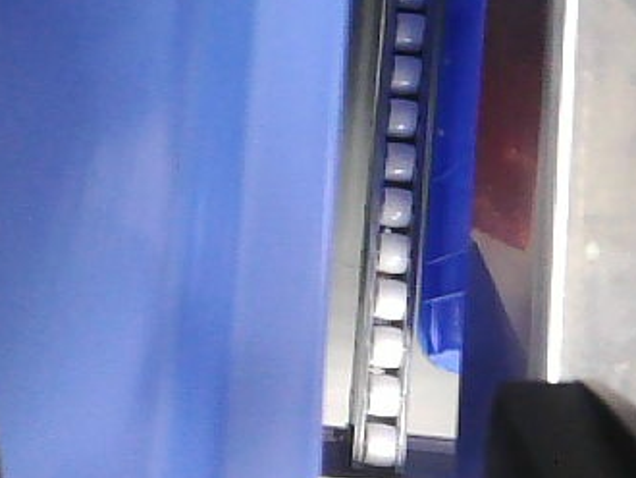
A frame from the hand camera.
Between the surface at column 502, row 224 and the surface at column 195, row 83, the greater distance from the camera belongs to the surface at column 195, row 83.
Between the surface at column 282, row 214 and the surface at column 8, row 355, the greater distance from the camera belongs to the surface at column 8, row 355.
From where the picture was taken, the surface at column 8, row 424 is about 22.5 cm away.
The surface at column 224, row 135 appears at a camera distance of 21.1 cm.
Along the camera's viewing axis, the surface at column 89, row 201 is 23.5 cm out.
